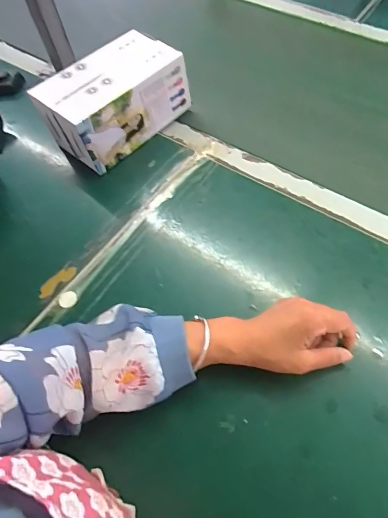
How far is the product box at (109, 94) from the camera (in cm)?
55.4
